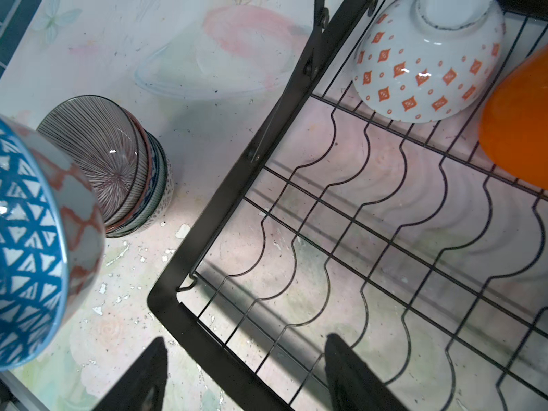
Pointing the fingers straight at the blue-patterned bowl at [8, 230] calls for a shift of 15 cm to the left and 1 cm up.
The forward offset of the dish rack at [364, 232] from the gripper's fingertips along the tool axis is 13 cm.
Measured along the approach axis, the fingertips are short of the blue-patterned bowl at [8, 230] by 7 cm.
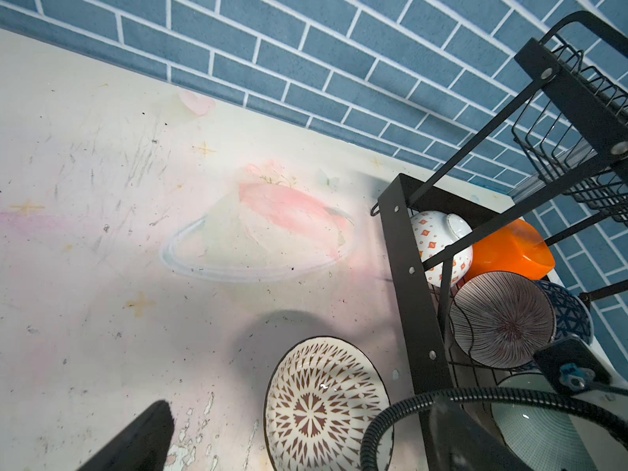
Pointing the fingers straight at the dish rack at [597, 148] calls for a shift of 22 cm to the right and 7 cm up.
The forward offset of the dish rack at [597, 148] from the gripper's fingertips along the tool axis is 14 cm.
